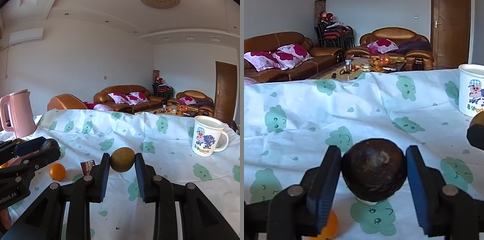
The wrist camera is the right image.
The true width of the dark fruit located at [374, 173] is 3.7cm.
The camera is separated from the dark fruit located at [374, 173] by 10.6cm.
